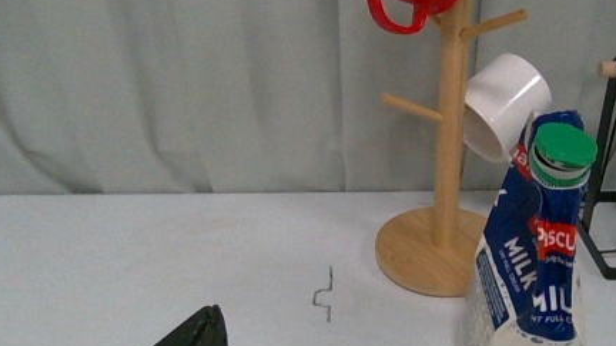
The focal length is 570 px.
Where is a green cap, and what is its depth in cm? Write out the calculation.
Location: (563, 151)
Edge pixels: (554, 185), (571, 125)
Apparent size = sqrt((571 - 554)**2 + (185 - 125)**2) = 62 px
Real size ~ 3.1 cm
Depth = focal length * real size / apparent size = 570 * 3.1 / 62 = 28.5 cm
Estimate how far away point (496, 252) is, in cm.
30.8
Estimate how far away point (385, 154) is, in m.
0.579
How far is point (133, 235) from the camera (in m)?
0.549
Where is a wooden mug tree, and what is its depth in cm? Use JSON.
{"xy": [428, 244], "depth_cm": 51.5}
